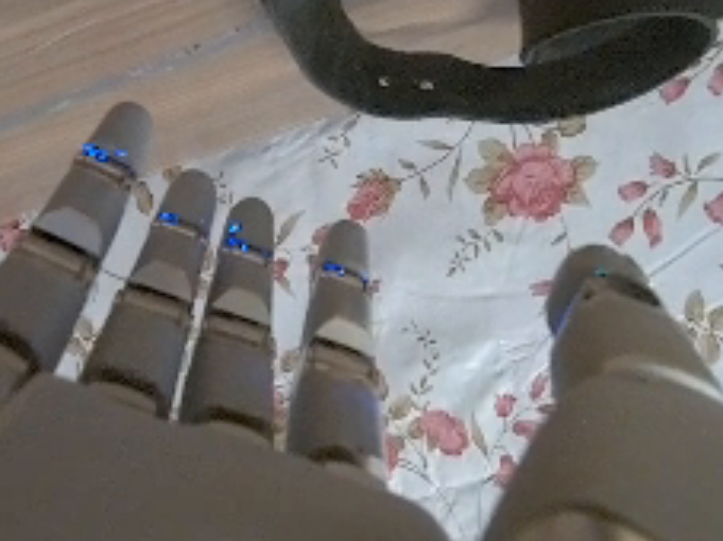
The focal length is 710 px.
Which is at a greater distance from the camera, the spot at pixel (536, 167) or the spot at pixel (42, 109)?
Measured from the camera, the farther of the spot at pixel (536, 167) and the spot at pixel (42, 109) is the spot at pixel (536, 167).
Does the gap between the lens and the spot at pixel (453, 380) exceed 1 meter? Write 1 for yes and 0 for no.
0
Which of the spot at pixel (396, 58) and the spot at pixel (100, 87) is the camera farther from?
Between the spot at pixel (396, 58) and the spot at pixel (100, 87), the object deeper in the scene is the spot at pixel (396, 58).
